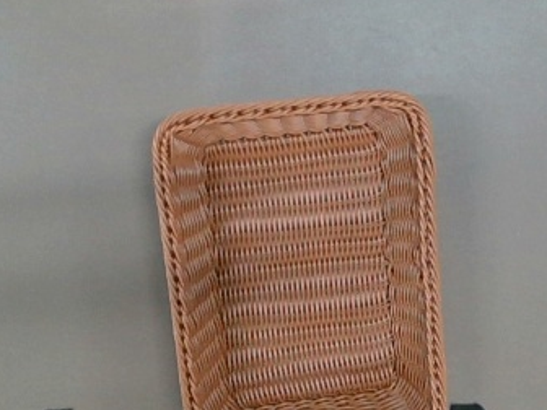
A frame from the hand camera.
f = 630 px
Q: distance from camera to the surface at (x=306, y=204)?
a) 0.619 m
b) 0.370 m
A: a
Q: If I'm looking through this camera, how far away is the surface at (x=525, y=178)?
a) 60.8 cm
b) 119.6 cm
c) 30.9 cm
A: a
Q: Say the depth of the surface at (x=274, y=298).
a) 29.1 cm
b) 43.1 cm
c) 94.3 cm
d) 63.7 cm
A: d
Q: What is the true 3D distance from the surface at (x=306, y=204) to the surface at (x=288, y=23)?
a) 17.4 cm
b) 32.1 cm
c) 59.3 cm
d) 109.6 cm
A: a
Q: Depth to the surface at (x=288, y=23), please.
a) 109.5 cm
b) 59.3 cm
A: b
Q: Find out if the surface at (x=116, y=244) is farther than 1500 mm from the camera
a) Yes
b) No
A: b
